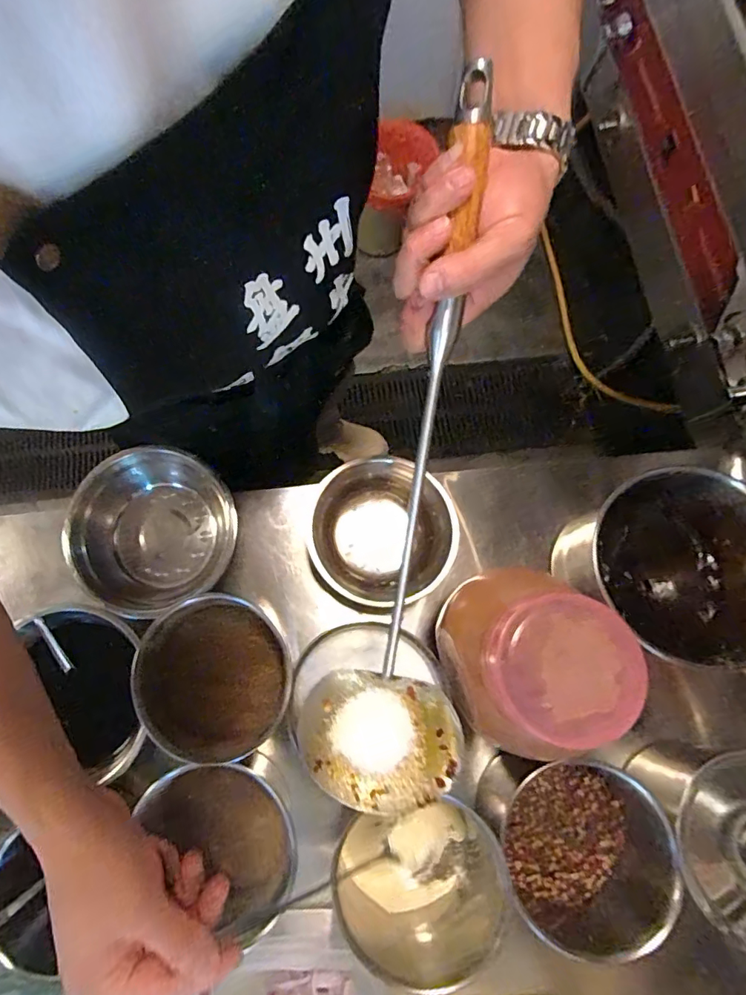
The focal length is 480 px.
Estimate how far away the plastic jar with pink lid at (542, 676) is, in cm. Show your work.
Edges: (441, 661), (647, 661)
Actual span ≈ 18.1 cm
Apparent span = 647 - 441 = 206 px
Distance = focal length * actual span / apparent span = 480 * 18.1 / 206 = 42.2 cm
